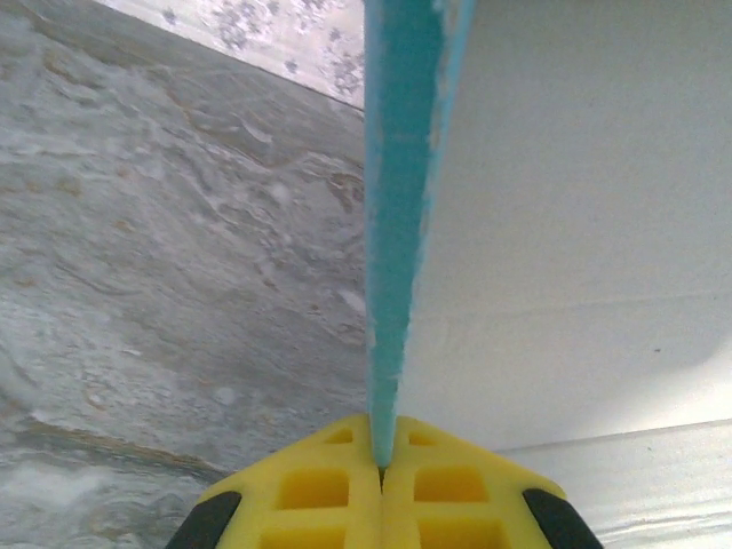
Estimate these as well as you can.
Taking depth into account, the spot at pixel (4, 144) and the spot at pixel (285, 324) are 208mm apart.
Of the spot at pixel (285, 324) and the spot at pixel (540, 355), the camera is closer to the spot at pixel (540, 355).
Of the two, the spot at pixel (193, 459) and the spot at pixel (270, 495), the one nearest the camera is the spot at pixel (270, 495).
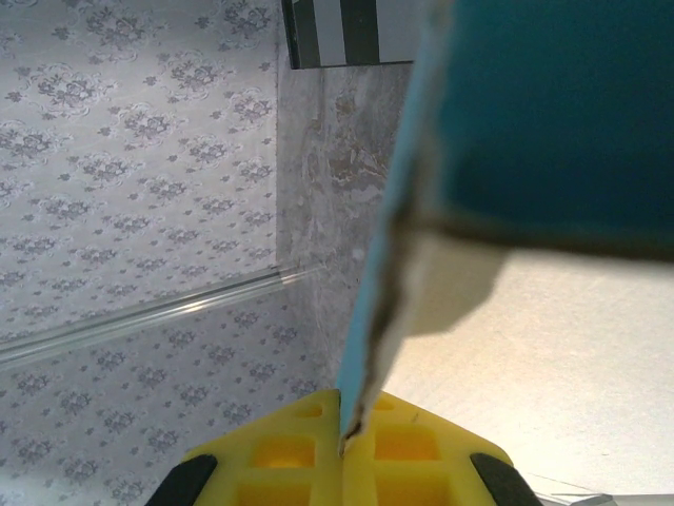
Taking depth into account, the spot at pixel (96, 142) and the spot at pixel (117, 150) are 25mm apart.
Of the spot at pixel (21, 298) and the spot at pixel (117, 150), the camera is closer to the spot at pixel (117, 150).
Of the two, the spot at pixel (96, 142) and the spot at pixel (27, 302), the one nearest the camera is the spot at pixel (96, 142).
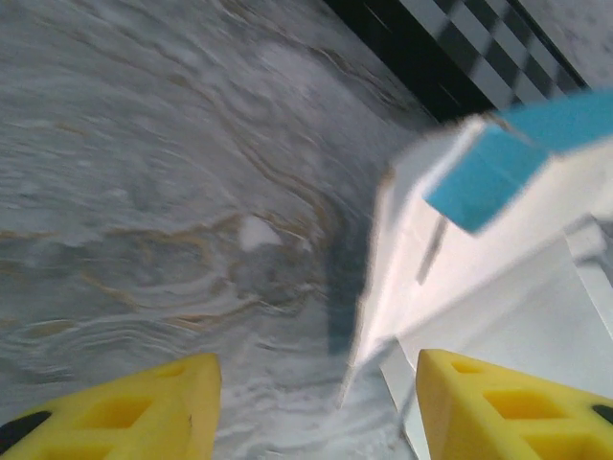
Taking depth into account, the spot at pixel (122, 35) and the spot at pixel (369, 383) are 218mm apart.
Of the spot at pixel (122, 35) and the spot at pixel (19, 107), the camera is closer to the spot at pixel (19, 107).
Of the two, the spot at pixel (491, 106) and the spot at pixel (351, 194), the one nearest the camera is the spot at pixel (351, 194).
